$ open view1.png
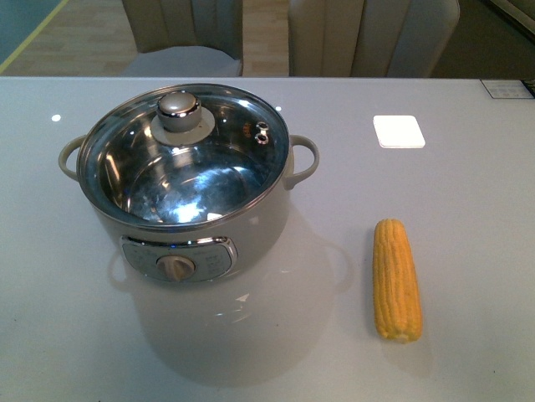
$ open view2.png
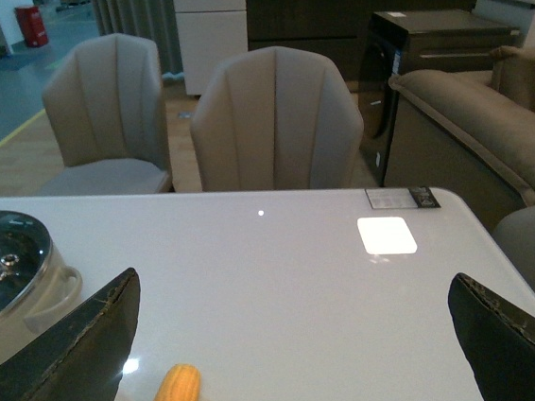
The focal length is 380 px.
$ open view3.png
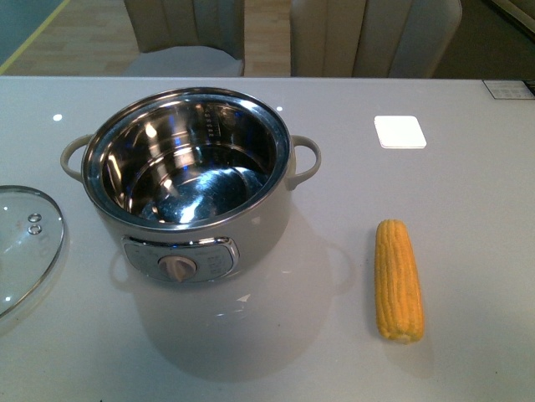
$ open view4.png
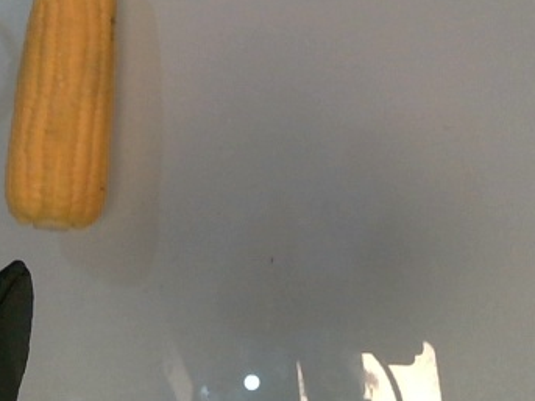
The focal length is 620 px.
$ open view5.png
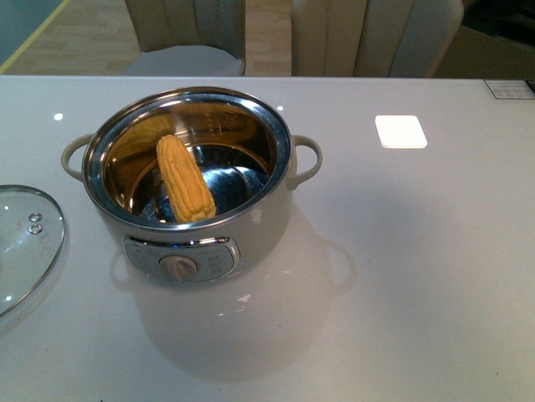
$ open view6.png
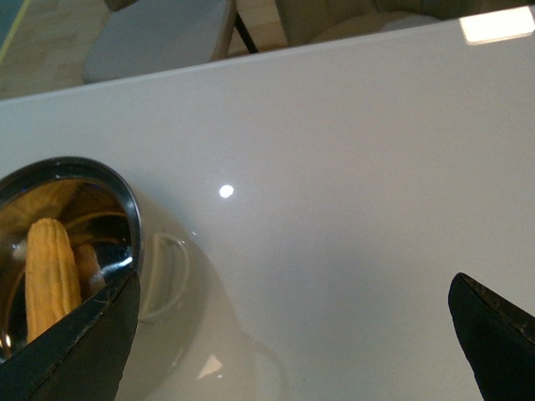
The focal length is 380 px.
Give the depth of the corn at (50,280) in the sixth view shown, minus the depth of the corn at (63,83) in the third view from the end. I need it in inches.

2.3

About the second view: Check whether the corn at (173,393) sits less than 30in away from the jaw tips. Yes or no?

yes

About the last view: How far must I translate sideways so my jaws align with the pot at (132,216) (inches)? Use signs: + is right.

-4.7

